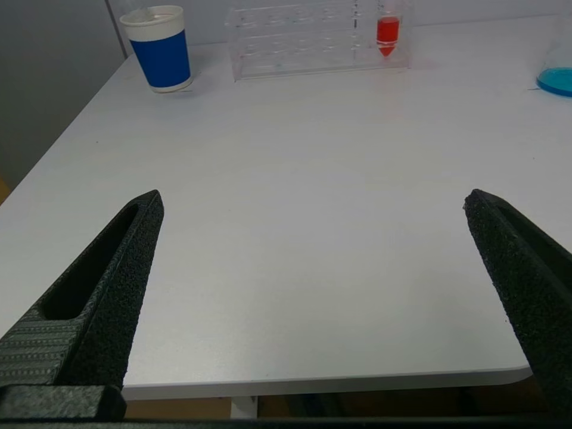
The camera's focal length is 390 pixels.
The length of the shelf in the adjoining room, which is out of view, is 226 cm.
Q1. Tell me: point x=463, y=175 or point x=500, y=359, which is nearer the camera?
A1. point x=500, y=359

Q2. In this picture, how far from the camera is point x=93, y=127 in inches?
A2. 18.7

Q3. Tell me how far into the scene point x=310, y=205 sits, measured from the camera. Answer in inches.
A3. 12.8

Q4. Which of the white table @ x=289, y=179 and point x=43, y=330 is at the front, depth-wise?
A4. point x=43, y=330

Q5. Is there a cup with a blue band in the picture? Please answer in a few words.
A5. Yes, there is.

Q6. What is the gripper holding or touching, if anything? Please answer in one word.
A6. Nothing

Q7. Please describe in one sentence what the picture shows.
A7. The picture shows two dark gripper fingers in front of a mostly empty white table, with a blue and white cup, a clear rack holding a red-filled tube, and a partly visible clear object with a blue base towards the far side.

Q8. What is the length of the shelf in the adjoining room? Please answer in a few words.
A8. It is 226 cm.

